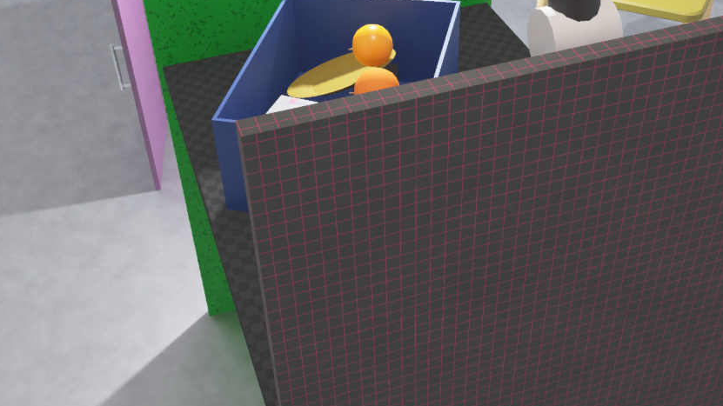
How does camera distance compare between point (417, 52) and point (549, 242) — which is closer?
point (549, 242)

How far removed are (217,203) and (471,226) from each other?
0.754m

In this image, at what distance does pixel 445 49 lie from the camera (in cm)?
143.3

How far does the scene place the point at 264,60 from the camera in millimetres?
1496

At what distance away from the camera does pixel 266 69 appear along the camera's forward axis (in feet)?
4.973

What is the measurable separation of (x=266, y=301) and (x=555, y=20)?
0.796 meters

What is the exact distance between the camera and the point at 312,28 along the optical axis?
5.387 ft

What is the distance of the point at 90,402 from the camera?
2016mm

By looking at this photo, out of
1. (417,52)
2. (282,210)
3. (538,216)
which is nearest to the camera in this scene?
(282,210)

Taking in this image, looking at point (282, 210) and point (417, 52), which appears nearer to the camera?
point (282, 210)

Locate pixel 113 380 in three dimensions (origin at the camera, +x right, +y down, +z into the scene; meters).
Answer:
(-0.556, 0.398, 2.062)

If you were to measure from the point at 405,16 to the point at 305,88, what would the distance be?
217mm

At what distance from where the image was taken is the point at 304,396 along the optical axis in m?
0.819

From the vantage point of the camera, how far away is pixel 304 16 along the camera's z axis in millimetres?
1630

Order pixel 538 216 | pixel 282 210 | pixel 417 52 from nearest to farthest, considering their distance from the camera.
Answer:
pixel 282 210, pixel 538 216, pixel 417 52

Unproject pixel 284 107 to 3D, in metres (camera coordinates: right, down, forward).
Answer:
(-0.118, -0.146, 1.400)

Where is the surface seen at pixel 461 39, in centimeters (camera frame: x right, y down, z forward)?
(19.4, -31.7, 178.2)

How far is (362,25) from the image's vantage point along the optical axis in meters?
1.616

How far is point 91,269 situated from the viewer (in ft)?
7.657

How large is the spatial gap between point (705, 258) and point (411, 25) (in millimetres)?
834

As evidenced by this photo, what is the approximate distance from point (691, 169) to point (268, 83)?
0.876 metres

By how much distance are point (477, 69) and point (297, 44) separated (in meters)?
1.034
